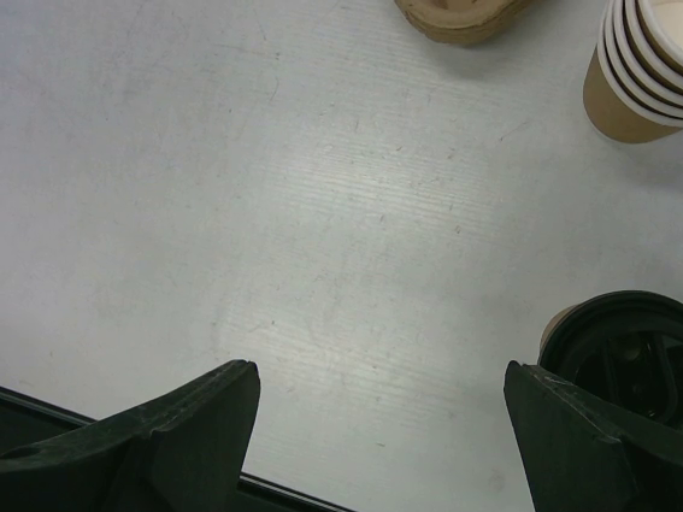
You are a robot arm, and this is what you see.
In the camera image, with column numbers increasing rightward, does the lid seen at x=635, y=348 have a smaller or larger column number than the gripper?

Larger

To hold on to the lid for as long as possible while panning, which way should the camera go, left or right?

Right

